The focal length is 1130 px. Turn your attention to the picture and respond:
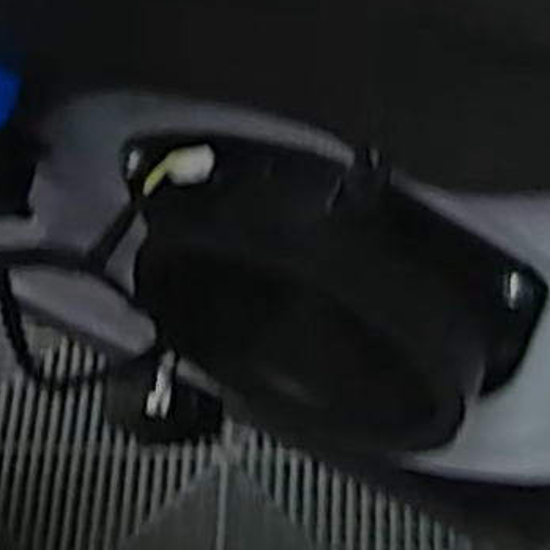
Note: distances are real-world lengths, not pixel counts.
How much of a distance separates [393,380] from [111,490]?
68.3 centimetres

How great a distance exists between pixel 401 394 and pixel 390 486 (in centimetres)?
33.4

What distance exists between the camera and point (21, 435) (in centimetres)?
109.7

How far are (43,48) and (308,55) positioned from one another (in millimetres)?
128

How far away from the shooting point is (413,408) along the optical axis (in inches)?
17.63

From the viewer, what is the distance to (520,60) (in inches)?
10.38

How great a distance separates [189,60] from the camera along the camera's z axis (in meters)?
0.363

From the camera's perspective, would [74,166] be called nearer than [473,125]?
No

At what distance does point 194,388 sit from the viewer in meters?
0.524

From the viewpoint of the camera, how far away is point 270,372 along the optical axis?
1.606 ft

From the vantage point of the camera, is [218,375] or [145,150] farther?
[218,375]

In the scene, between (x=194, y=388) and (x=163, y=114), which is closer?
(x=163, y=114)

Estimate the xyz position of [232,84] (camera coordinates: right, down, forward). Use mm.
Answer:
(-14, -61, 359)

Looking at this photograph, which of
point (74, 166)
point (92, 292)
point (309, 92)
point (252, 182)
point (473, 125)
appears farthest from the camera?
point (92, 292)

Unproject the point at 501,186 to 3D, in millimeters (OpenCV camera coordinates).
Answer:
(62, -24, 313)

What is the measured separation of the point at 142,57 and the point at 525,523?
45.0 centimetres

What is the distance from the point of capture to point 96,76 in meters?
0.406

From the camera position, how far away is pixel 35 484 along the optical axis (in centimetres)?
107.4

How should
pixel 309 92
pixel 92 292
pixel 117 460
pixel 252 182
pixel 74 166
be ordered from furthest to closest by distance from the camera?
pixel 117 460, pixel 92 292, pixel 74 166, pixel 252 182, pixel 309 92

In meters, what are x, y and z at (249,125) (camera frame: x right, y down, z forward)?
(-0.009, -0.053, 0.400)

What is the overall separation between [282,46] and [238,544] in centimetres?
78.8

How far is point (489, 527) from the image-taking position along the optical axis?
729 mm

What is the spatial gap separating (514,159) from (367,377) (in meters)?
0.163
